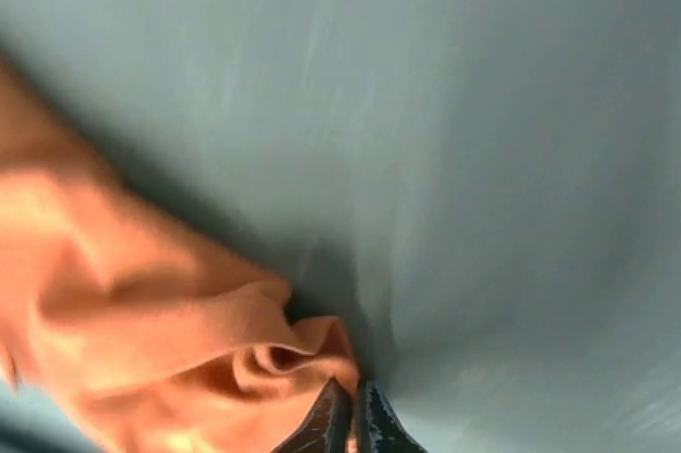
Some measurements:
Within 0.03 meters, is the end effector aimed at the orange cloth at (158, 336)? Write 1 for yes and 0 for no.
0
